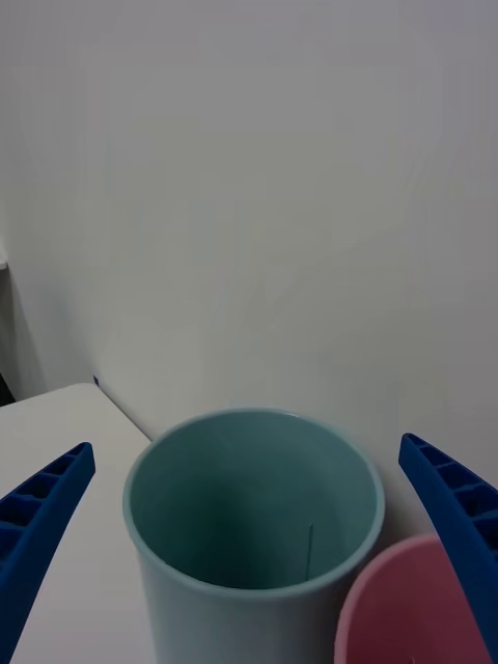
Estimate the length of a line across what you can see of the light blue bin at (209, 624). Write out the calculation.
Real size ~ 13.8 cm
Opposite edges: (130, 536), (379, 536)
Size in pixels = 379 - 130 = 249 px
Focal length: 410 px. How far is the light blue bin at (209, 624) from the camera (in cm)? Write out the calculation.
Distance from the camera = focal length * real size / size in pixels = 410 * 13.8 / 249 = 22.7 cm
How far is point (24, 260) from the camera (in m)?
1.05
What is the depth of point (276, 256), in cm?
32.8
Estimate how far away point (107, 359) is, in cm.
73.3
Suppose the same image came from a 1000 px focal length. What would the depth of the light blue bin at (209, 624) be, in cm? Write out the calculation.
Distance from the camera = focal length * real size / size in pixels = 1000 * 13.8 / 249 = 55.4 cm
